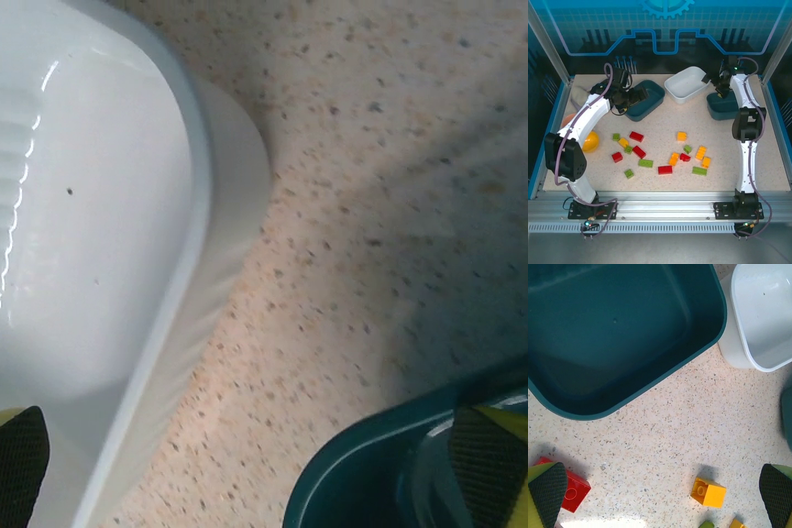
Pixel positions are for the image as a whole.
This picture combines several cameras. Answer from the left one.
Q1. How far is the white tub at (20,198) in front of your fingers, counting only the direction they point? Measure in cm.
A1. I'd say 17.0 cm.

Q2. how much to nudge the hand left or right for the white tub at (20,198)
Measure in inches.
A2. Looks like 5.1 in left.

